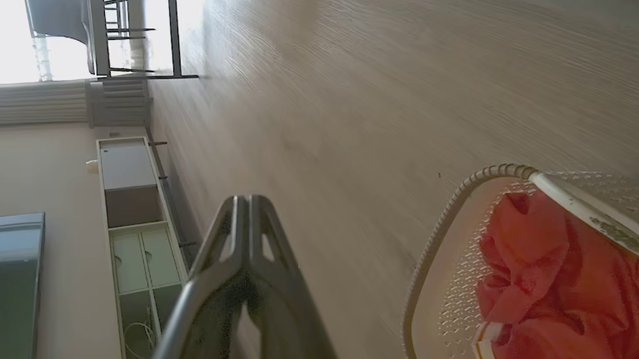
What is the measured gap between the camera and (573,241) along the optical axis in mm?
406

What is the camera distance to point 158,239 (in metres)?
2.019

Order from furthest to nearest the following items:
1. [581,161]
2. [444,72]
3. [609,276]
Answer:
[444,72], [581,161], [609,276]

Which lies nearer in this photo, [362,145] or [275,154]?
[362,145]

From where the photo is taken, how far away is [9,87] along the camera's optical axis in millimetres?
2971

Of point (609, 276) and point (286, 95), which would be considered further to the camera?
point (286, 95)

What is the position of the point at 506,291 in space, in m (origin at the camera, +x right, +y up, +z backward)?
(0.187, -0.113, -0.470)

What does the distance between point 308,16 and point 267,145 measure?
1.425 feet

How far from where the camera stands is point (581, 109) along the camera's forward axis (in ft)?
1.513

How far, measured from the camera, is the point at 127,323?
180.8cm

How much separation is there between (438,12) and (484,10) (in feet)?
0.248

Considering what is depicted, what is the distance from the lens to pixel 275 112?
1127 millimetres

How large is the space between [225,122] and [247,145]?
244mm

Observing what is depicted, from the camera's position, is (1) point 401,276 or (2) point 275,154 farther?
(2) point 275,154

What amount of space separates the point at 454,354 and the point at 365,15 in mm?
539

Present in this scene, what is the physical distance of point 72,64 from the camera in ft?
10.443

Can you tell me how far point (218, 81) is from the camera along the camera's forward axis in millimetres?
1552

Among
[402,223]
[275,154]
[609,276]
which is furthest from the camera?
[275,154]

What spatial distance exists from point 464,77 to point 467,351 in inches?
13.23

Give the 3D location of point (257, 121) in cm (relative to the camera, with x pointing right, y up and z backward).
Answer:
(-19.0, 18.1, -124.7)

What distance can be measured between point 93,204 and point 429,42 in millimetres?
2716

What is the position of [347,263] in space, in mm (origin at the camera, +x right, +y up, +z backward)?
(55, -176, -915)

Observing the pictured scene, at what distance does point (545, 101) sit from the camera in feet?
1.616
